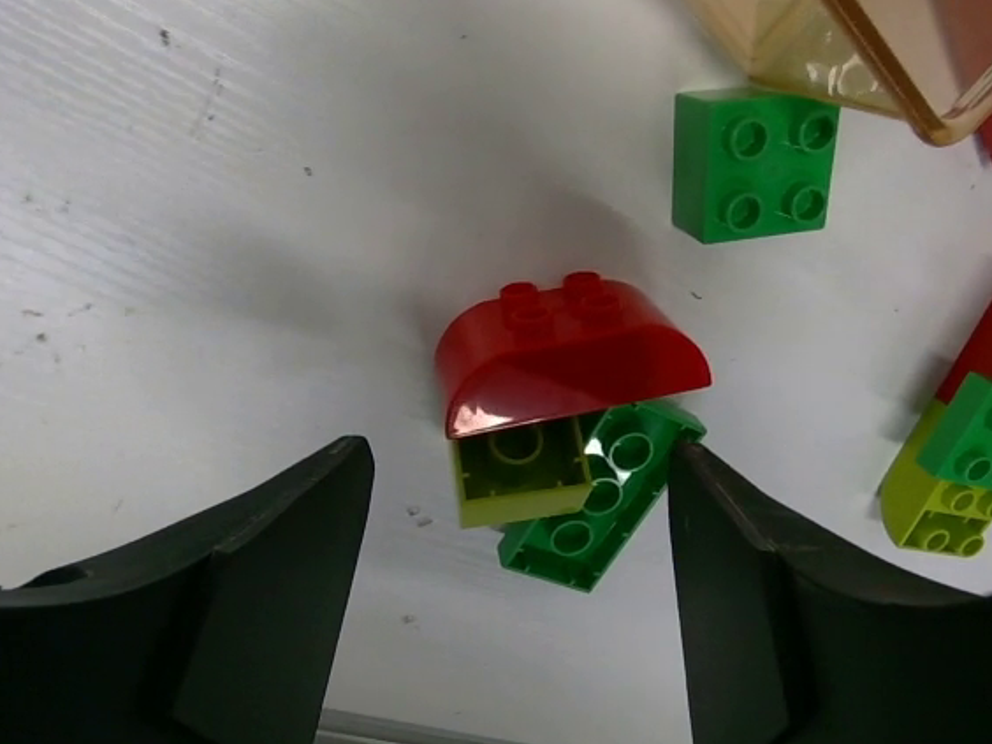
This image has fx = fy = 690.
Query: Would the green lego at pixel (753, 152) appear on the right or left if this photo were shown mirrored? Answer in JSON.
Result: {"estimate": "left"}
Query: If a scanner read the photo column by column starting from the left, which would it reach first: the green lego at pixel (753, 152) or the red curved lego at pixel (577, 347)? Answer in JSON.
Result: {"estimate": "the red curved lego"}
